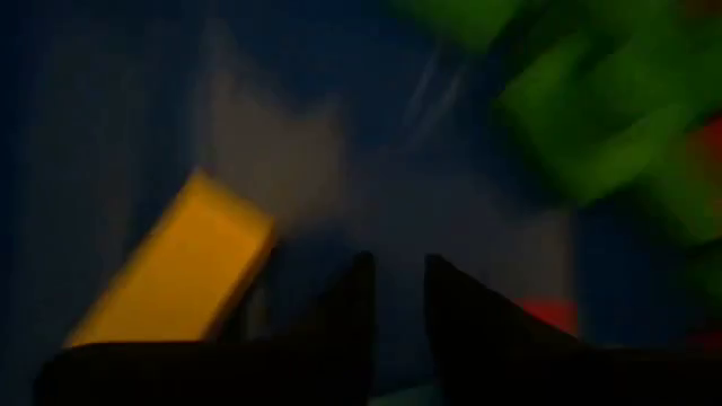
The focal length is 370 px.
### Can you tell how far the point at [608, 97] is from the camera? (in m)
~0.139 metres

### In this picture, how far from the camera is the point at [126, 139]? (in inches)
~5.3 inches

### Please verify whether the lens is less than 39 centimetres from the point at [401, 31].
yes

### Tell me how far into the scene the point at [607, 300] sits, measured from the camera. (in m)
~0.161 metres

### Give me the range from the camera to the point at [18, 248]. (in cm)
~12.2 centimetres

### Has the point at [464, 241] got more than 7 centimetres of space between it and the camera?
yes

